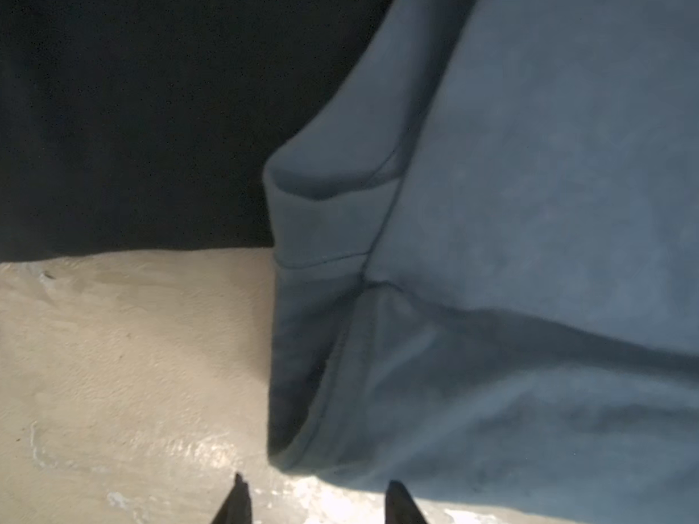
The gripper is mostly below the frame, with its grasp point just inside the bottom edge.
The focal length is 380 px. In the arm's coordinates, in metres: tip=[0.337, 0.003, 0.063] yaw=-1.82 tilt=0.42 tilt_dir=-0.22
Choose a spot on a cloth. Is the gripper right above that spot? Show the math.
Cloth: pixel (575, 196)
Spot straight below the gripper: (315, 417)
Offset right in the picture ~ 0.071 m
Offset up in the picture ~ 0.072 m
Picture right, in the arm's axes = (cos(yaw), sin(yaw)) = (cos(-1.82), sin(-1.82)) = (-0.247, -0.969)
Picture up, in the arm's axes = (-sin(yaw), cos(yaw)) = (0.969, -0.247)
Move = offset right * picture right + offset up * picture up = 0.071 * (-0.247, -0.969) + 0.072 * (0.969, -0.247) = (0.052, -0.087) m
New position = tip + move = (0.337, 0.003) + (0.052, -0.087) = (0.389, -0.084) m
Distance to move = sqrt(0.052**2 + (-0.087)**2) = 0.101 m
Lined up (within 0.02 m)? 0.101 >= 0.02, so no
